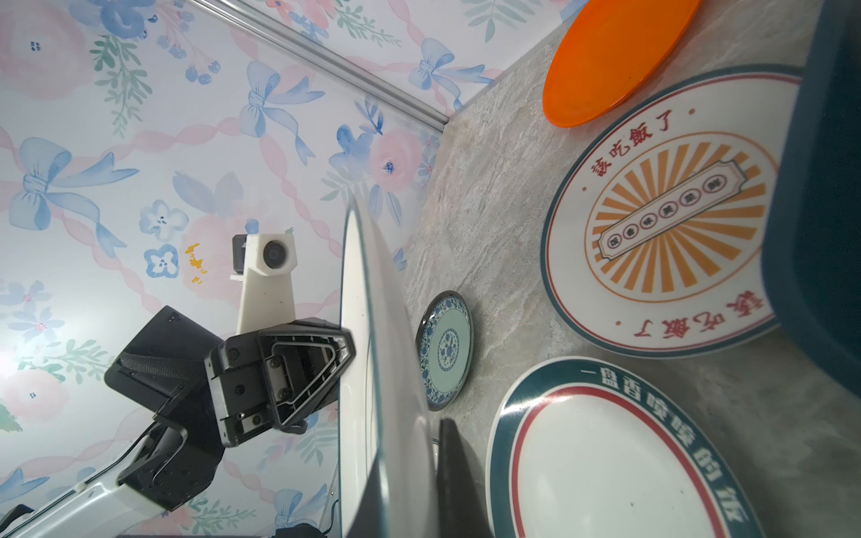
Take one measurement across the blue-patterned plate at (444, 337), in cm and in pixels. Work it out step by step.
Actual span ≈ 14.4 cm
Edges: (437, 296), (455, 396)
Apparent span = √((455 - 437)² + (396 - 296)²) = 102 px
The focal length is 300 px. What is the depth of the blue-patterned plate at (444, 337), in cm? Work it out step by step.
Depth = focal length · actual span / apparent span = 300 · 14.4 / 102 = 42.4 cm
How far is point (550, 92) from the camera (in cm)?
34.8
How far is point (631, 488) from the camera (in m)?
0.190
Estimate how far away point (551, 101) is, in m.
0.343
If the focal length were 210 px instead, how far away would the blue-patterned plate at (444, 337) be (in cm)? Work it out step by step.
Depth = focal length · actual span / apparent span = 210 · 14.4 / 102 = 29.6 cm
